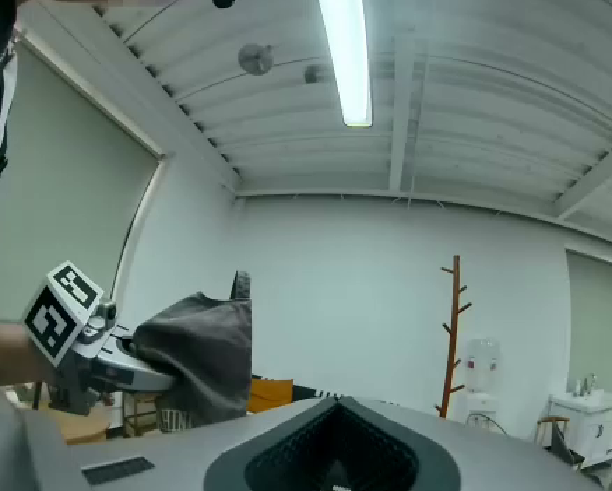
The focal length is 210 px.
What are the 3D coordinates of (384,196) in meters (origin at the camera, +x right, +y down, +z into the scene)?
(0.752, -0.499, 1.986)

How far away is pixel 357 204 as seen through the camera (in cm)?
204.8

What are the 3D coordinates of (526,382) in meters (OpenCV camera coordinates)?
(1.869, 1.103, 0.951)

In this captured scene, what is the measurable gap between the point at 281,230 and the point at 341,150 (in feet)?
3.15

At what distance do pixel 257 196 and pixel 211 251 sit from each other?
0.80 metres

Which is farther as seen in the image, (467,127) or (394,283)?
(394,283)

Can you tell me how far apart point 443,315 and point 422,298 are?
232 millimetres

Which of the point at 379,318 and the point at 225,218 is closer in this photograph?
the point at 379,318

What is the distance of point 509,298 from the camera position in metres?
1.27

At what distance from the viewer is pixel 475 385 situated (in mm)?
1131

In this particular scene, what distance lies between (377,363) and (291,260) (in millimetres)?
1233

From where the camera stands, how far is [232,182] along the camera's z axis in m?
2.41

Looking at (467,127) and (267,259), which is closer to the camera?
(467,127)

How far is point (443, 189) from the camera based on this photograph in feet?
5.52

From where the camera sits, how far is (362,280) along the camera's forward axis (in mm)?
1773

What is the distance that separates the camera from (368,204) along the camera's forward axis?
2.01 meters

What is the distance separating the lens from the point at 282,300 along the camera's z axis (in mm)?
1961
